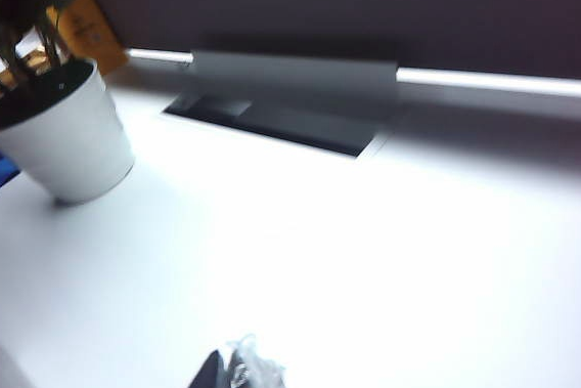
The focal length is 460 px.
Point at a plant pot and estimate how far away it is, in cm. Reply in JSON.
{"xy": [64, 136], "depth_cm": 53.2}
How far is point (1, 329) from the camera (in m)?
0.46
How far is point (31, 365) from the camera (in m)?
0.41
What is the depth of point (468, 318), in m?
0.32
